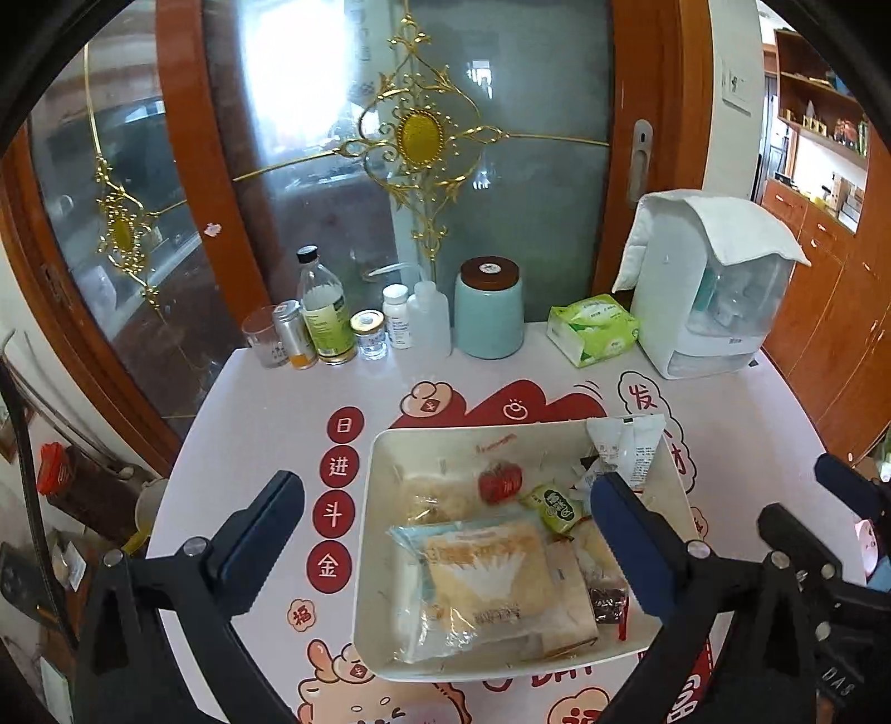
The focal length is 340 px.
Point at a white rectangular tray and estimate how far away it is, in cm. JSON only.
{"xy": [406, 451], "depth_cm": 36.8}
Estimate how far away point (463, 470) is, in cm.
39.4
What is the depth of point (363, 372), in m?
0.54
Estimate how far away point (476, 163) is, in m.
0.43
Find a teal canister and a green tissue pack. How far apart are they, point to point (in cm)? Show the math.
Teal canister: at (487, 285), depth ≈ 46.2 cm
Green tissue pack: at (592, 330), depth ≈ 48.0 cm
Gap across the image ≈ 17.3 cm
Depth gap = 48.0 − 46.2 = 1.8 cm
Total distance = √(gap across the image² + depth gap²) = √(17.3² + 1.8²) = 17.4 cm
